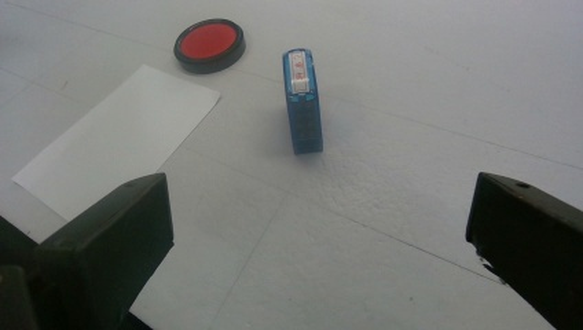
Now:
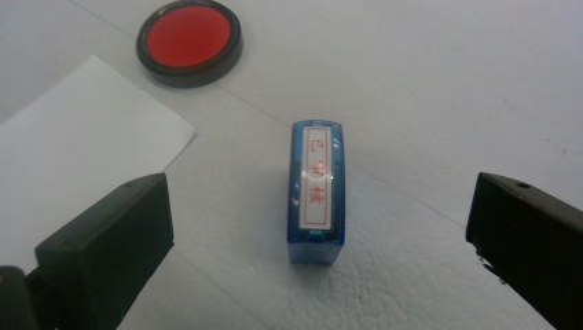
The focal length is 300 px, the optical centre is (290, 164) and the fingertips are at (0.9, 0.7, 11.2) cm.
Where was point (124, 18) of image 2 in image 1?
[162, 41]
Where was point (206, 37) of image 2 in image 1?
[221, 39]
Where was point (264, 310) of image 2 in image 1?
[281, 182]
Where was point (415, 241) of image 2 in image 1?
[376, 130]
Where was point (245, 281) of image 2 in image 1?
[266, 169]
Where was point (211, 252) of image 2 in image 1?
[240, 157]
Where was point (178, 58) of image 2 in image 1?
[202, 53]
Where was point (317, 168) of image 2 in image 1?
[300, 76]
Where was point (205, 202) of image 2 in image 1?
[233, 132]
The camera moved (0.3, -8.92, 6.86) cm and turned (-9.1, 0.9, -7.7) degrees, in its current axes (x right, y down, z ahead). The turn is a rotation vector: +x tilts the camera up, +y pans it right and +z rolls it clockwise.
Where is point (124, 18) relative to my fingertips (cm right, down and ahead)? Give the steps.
In image 1: (162, 41)
Lens distortion: small
Without the rotation = (162, 41) rotated by (9.1, -0.9, 7.7) degrees = (167, -39)
Disparity in y = -39 - 18 = -57 px
Pixels from centre = -39 - 164 = -203 px
Depth = (focal length * move down - pixels from centre * move ahead) / disparity = (300 * (-8.92) - (-203) * 6.86) / (-57) = (-2676 - (-1392.58)) / (-57) = -1283.42 / (-57) = 22.5 cm
Right of the camera: about -12.6 cm
Down from the camera: about -11.1 cm
From the fingertips = (right, down, depth) - fingertips = (-12.6, -11.1, 22.5) - (0.9, 0.7, 11.2) = (-13.5, -11.8, 11.3) cm
Between the fingers? no
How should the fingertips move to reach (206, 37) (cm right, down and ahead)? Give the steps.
In image 1: (221, 39)
Lens distortion: small
Without the rotation = (221, 39) rotated by (9.1, -0.9, 7.7) degrees = (232, -31)
Disparity in y = -31 - 37 = -68 px
Pixels from centre = -31 - 164 = -195 px
Depth = (focal length * move down - pixels from centre * move ahead) / disparity = (300 * (-8.92) - (-195) * 6.86) / (-68) = (-2676 - (-1337.7)) / (-68) = -1338.3 / (-68) = 19.7 cm
Right of the camera = (x - centre x) * depth / focal length = (206 - 290) * 19.7 / 300 = -5.5 cm
Down from the camera = (y - centre y) * depth / focal length = (37 - 164) * 19.7 / 300 = -8.3 cm
From the fingertips = (right, down, depth) - fingertips = (-5.5, -8.3, 19.7) - (0.9, 0.7, 11.2) = (-6.4, -9.0, 8.5) cm
Between the fingers? no
